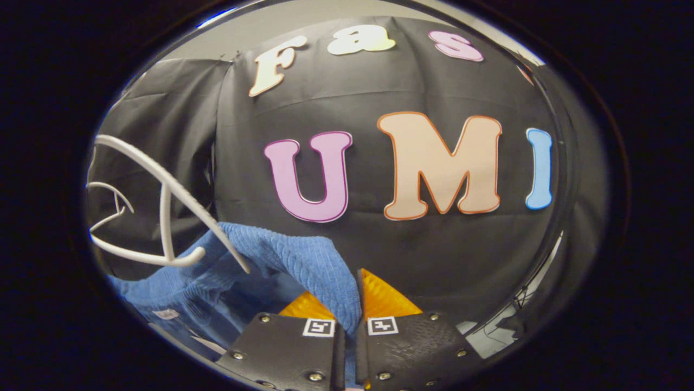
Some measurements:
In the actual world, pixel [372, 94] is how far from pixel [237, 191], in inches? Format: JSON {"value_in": 23.0}
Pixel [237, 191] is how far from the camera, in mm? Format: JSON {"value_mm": 558}
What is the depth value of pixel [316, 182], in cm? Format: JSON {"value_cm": 47.0}
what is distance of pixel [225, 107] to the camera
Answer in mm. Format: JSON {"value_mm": 539}
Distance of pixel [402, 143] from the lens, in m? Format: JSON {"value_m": 0.385}
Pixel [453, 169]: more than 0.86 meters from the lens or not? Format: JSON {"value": false}
